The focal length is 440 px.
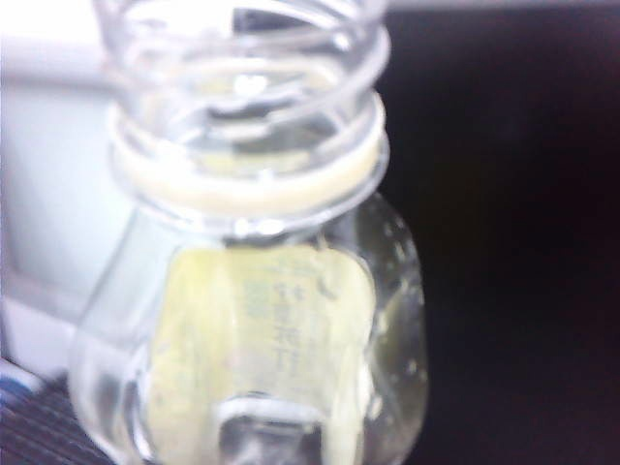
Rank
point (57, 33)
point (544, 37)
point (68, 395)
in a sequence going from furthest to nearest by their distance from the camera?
point (68, 395) → point (57, 33) → point (544, 37)

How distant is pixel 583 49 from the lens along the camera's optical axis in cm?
17.0

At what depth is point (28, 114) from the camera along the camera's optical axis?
477 millimetres

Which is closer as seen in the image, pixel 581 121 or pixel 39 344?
pixel 581 121

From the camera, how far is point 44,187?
502 millimetres

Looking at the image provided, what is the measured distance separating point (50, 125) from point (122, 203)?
11.5cm

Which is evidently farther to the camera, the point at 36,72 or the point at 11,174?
the point at 11,174

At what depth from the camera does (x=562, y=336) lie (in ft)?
0.664

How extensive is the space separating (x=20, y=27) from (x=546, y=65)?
48.2cm

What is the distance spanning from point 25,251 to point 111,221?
0.544 feet

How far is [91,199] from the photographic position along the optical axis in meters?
0.476

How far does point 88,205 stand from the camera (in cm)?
48.1

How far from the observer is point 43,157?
0.488m

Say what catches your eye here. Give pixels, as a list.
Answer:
- bottle (256, 291)

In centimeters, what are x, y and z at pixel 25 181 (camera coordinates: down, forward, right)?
(-5.7, 51.4, -33.7)

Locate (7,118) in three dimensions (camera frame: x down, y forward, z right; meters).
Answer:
(-0.126, 0.494, -0.345)

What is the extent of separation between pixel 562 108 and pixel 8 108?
1.785 ft

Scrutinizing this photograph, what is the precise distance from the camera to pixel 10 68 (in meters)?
0.463
